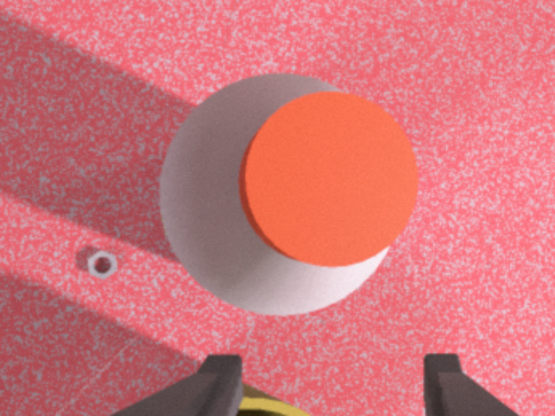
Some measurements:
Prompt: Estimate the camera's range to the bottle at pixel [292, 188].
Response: about 12.7 centimeters

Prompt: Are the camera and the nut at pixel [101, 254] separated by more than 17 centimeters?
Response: yep

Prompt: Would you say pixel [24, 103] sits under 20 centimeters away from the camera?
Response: nope

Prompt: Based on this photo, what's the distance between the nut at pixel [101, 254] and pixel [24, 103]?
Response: about 6.3 centimeters

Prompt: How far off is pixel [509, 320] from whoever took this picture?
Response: about 32.3 centimeters

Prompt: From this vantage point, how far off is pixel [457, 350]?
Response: about 31.9 centimeters

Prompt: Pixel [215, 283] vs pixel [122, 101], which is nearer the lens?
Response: pixel [215, 283]

